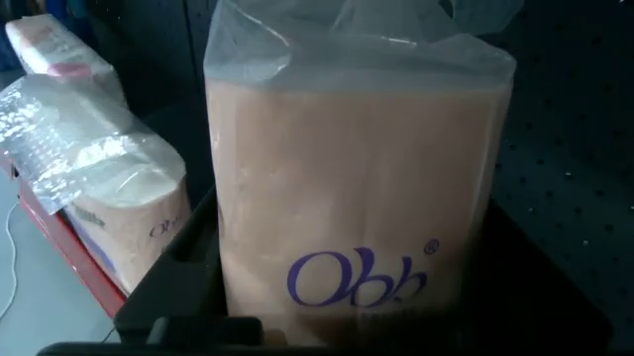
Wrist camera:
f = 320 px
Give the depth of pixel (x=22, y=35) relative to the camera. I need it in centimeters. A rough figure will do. 49 centimeters
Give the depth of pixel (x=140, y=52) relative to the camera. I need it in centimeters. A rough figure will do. 70 centimeters
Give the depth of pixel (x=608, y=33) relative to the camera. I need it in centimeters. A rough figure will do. 23 centimeters
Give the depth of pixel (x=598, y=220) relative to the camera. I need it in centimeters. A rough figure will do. 29 centimeters
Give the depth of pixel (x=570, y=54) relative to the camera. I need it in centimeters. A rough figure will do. 25 centimeters
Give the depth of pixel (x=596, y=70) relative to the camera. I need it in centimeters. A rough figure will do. 24 centimeters
